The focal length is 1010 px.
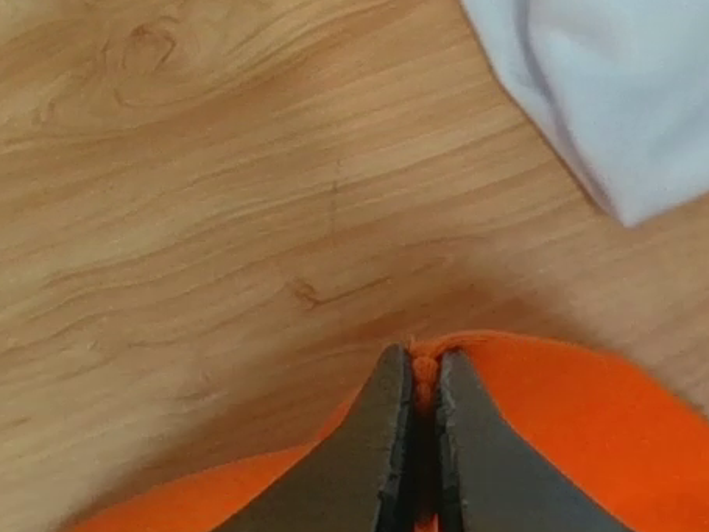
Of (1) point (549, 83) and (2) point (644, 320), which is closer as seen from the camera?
(1) point (549, 83)

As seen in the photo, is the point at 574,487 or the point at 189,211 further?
the point at 189,211

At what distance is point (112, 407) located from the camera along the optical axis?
27.1cm

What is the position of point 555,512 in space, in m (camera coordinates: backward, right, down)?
(-0.087, 0.018, 0.021)

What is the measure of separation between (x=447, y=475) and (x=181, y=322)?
0.178 meters

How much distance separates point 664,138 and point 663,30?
0.085 ft

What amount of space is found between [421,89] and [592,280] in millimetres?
68

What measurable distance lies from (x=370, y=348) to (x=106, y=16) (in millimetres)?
111

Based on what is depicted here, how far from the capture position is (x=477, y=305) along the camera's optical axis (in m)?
0.267

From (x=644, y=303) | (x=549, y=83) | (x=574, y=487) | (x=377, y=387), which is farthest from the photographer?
(x=644, y=303)

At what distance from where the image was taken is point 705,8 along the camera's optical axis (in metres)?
0.230

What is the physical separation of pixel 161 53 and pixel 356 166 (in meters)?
0.059

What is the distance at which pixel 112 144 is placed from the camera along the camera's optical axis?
0.879 ft

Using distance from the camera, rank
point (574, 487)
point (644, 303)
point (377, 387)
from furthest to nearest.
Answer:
point (644, 303) > point (377, 387) > point (574, 487)

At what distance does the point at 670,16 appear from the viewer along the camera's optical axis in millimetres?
231

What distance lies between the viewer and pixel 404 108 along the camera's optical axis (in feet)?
0.869

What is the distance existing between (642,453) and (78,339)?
15.0cm

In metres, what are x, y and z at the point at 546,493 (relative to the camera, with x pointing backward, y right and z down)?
(-0.091, 0.018, 0.021)

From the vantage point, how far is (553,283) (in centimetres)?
26.6

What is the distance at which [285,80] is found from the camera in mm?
265

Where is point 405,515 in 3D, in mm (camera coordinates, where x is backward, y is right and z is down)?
(-88, 5, 22)

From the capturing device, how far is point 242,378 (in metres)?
0.270
